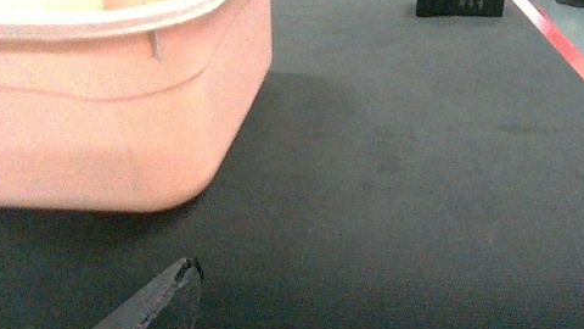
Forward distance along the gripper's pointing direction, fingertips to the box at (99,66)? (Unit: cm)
16.5
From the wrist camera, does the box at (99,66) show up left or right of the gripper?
left
